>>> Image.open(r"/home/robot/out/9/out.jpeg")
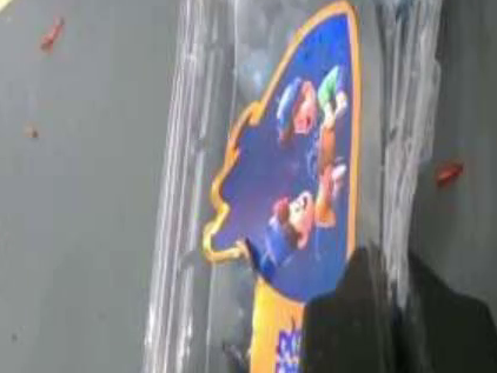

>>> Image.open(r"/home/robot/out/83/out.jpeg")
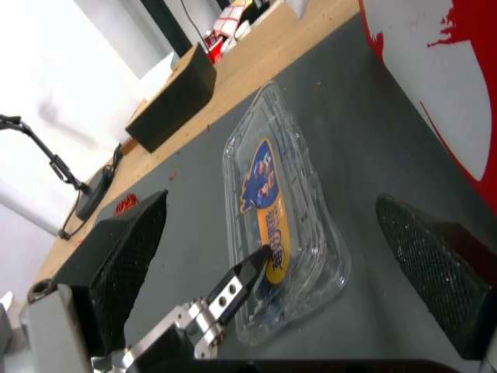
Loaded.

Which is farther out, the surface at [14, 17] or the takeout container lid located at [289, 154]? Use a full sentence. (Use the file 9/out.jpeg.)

When the surface at [14, 17] and the takeout container lid located at [289, 154] are compared by camera distance, the farther is the surface at [14, 17].

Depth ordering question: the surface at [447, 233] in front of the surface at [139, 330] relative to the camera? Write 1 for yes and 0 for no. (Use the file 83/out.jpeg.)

1

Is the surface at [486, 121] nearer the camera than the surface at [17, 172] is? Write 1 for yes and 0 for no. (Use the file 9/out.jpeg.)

1

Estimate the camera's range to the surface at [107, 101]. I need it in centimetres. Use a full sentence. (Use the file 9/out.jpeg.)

The camera is separated from the surface at [107, 101] by 32.8 cm.

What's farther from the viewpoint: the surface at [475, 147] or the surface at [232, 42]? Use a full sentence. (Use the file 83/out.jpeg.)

Of the surface at [475, 147] and the surface at [232, 42], the one farther from the camera is the surface at [232, 42].

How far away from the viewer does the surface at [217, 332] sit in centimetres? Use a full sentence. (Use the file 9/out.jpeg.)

The surface at [217, 332] has a depth from the camera of 19.5 cm.

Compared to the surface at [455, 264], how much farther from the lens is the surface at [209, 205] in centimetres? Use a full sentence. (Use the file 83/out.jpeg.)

The depth offset of the surface at [209, 205] relative to the surface at [455, 264] is 31.1 cm.

